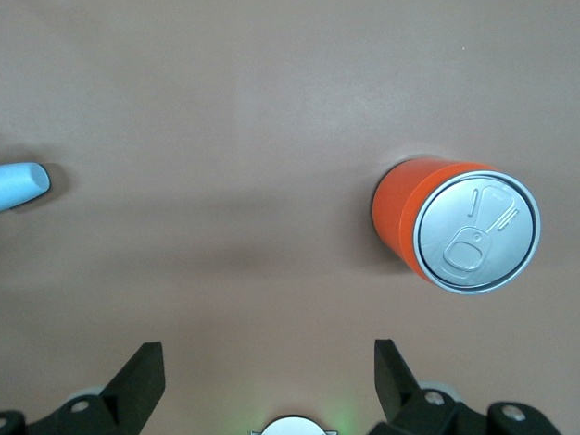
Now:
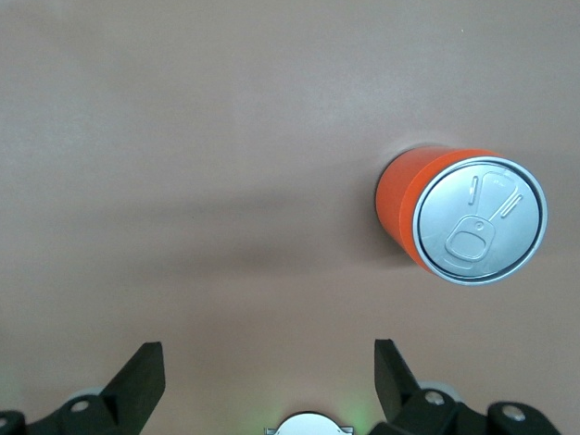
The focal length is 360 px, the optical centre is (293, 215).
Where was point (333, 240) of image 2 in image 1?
[328, 244]
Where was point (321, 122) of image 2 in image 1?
[323, 128]
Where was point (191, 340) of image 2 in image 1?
[179, 340]
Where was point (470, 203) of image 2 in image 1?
[469, 214]
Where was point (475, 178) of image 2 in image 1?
[475, 191]
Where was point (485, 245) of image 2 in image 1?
[482, 256]
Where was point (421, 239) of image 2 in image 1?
[420, 247]
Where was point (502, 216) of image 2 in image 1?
[499, 228]
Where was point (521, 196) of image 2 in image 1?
[517, 210]
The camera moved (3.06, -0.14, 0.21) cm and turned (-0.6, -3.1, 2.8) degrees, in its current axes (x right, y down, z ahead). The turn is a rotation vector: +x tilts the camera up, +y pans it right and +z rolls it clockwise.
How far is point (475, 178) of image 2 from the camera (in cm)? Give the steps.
In image 1: (475, 191)
Lens distortion: small
Without the rotation = (475, 191) rotated by (0.6, 3.1, -2.8) degrees = (499, 177)
Disparity in x = 499 - 475 = 24 px
Pixels from centre = 499 - 293 = 206 px
Depth = (focal length · move right - pixels from centre · move ahead) / disparity = (360 · 3.06 - 206 · 0.21) / 24 = (1101.6 - 43.26) / 24 = 1058.34 / 24 = 44.1 cm
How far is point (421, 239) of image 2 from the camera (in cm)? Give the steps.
In image 1: (420, 247)
Lens distortion: small
Without the rotation = (420, 247) rotated by (0.6, 3.1, -2.8) degrees = (444, 237)
Disparity in x = 444 - 421 = 23 px
Pixels from centre = 444 - 293 = 151 px
Depth = (focal length · move right - pixels from centre · move ahead) / disparity = (360 · 3.06 - 151 · 0.21) / 23 = (1101.6 - 31.71) / 23 = 1069.89 / 23 = 46.5 cm
